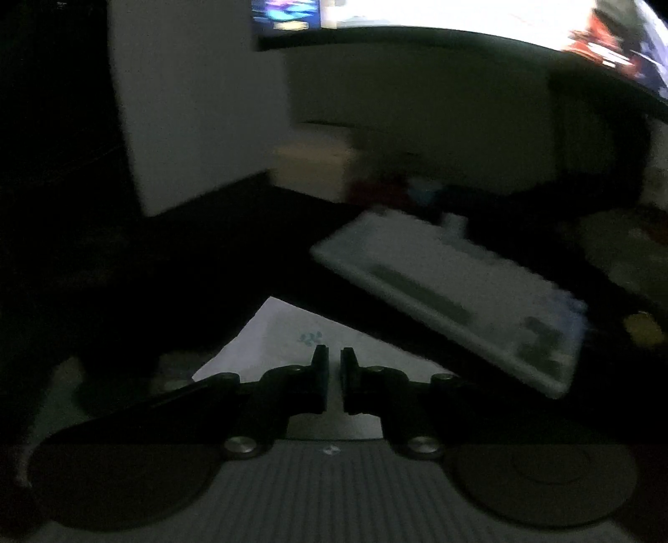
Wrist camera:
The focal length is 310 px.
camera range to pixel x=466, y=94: 41 centimeters.
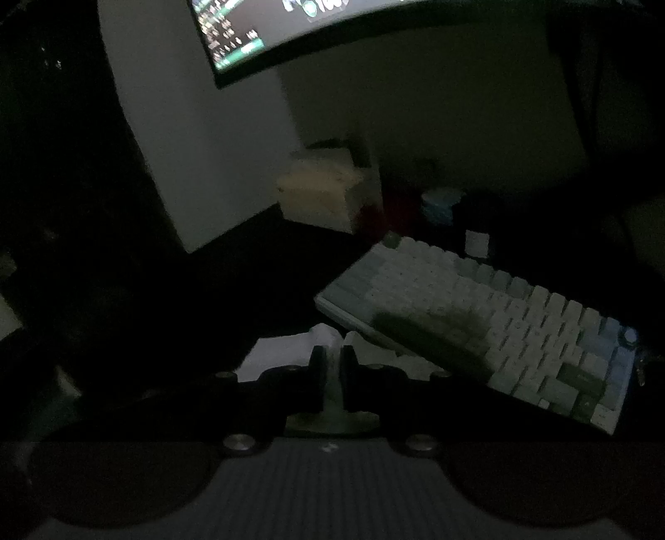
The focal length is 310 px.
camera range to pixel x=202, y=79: 75 centimeters.
